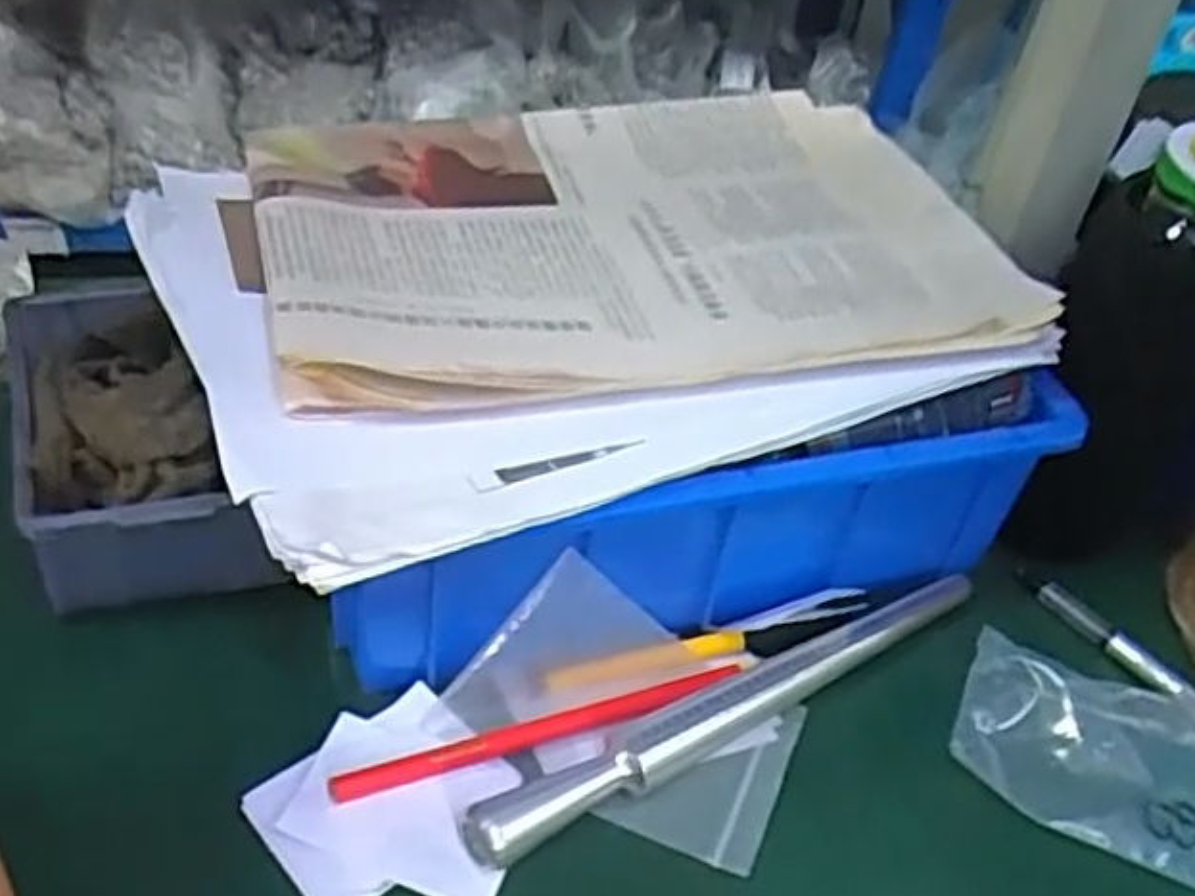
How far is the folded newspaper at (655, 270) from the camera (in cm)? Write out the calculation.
Edges: (273, 347), (1057, 290)
True size ≈ 30.9 cm
Size in the image = √((1057 - 273)² + (347 - 290)²) = 786 px
Focal length ≈ 1170 px
Depth = focal length × true size / size in the image = 1170 × 30.9 / 786 = 46.0 cm
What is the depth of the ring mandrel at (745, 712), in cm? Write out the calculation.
Edges: (467, 849), (968, 594)
True size ≈ 20.4 cm
Size in the image = √((968 - 467)² + (849 - 594)²) = 562 px
Depth = focal length × true size / size in the image = 1170 × 20.4 / 562 = 42.5 cm
